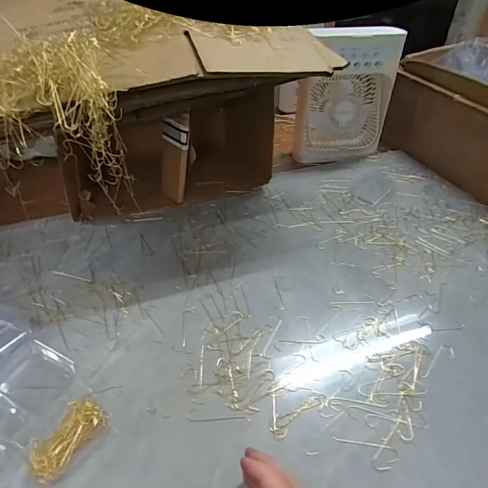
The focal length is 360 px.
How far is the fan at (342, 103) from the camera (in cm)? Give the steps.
Edges: (360, 26), (331, 162)
Real size ≈ 29.3 cm
Apparent size = √((360 − 331)² + (162 − 26)²) = 139 px
Depth = focal length × real size ÷ apparent size = 360 × 29.3 ÷ 139 = 75.9 cm
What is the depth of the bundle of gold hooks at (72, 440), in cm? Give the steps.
Edges: (97, 403), (33, 474)
Real size ≈ 9.2 cm
Apparent size = √((97 − 33)² + (474 − 403)²) = 96 px
Depth = focal length × real size ÷ apparent size = 360 × 9.2 ÷ 96 = 34.5 cm
